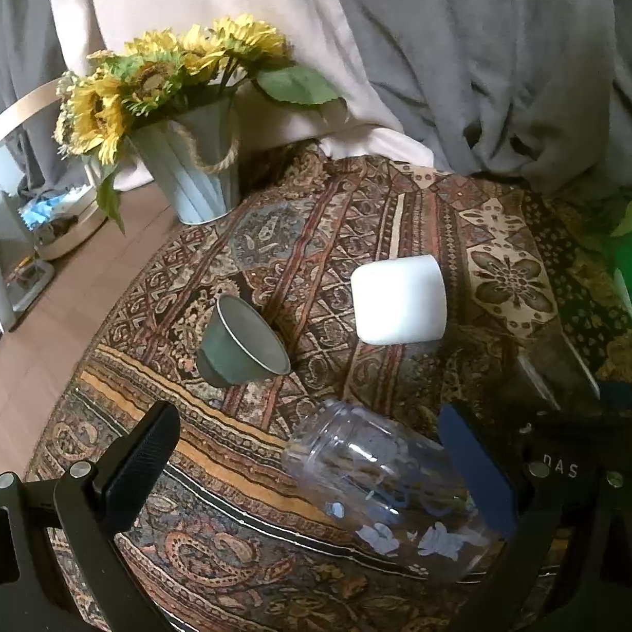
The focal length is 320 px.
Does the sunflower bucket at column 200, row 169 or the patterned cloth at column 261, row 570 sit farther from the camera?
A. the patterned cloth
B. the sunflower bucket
B

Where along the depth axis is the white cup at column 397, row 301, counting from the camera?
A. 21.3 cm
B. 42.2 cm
A

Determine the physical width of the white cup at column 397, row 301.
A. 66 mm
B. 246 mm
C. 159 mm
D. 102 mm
A

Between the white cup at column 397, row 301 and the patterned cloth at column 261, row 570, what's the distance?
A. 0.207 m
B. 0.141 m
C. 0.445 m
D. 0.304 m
A

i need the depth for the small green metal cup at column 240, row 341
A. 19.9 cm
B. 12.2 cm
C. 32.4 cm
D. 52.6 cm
A

